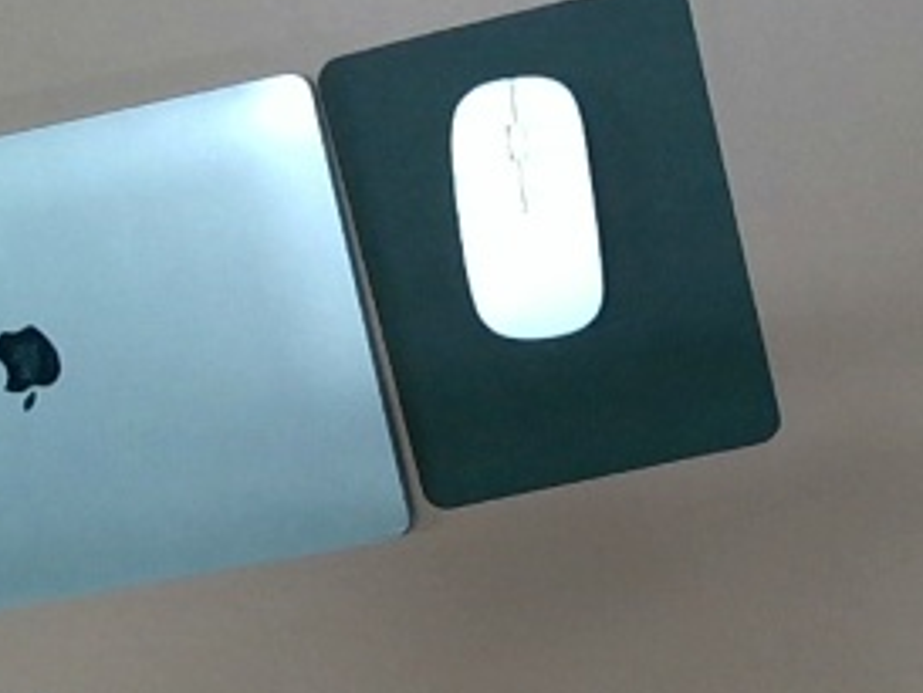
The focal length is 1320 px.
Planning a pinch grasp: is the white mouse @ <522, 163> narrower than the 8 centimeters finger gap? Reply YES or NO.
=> YES.
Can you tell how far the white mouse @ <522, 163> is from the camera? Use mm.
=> Around 568 millimeters.
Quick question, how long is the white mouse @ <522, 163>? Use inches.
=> Around 4.5 inches.
